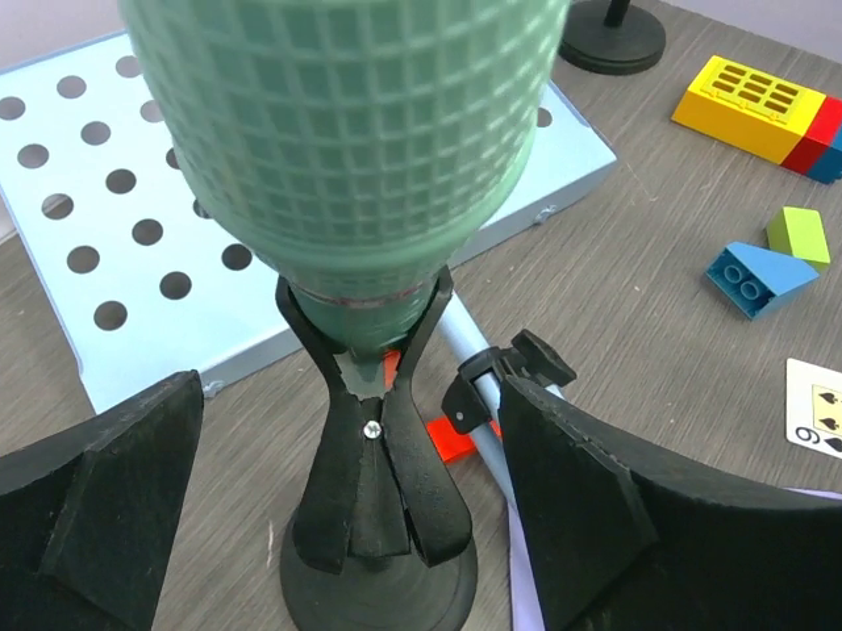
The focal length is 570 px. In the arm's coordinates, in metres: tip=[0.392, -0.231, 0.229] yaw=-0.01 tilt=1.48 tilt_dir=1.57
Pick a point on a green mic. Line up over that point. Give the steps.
Green mic: pixel (349, 105)
Going straight down, the gripper lands at: (346, 386)
Error right in the image ≈ 0.008 m
Error up in the image ≈ -0.024 m (as if seen from straight overhead; perspective puts the point's pixel above the landing spot)
Image right, in the arm's axes = (cos(yaw), sin(yaw)) = (cos(-0.01), sin(-0.01)) = (1.000, -0.010)
Image up, in the arm's axes = (-sin(yaw), cos(yaw)) = (0.010, 1.000)
Move = error right × image right + error up × image up = 0.008 × (1.000, -0.010) + (-0.024) × (0.010, 1.000) = (0.008, -0.024) m
Target = tip + move = (0.392, -0.231) + (0.008, -0.024) = (0.400, -0.255) m
Length of the move = √(0.008² + (-0.024)²) = 0.025 m
Already lined up (within 0.02 m)? 0.025 ≥ 0.02, so no
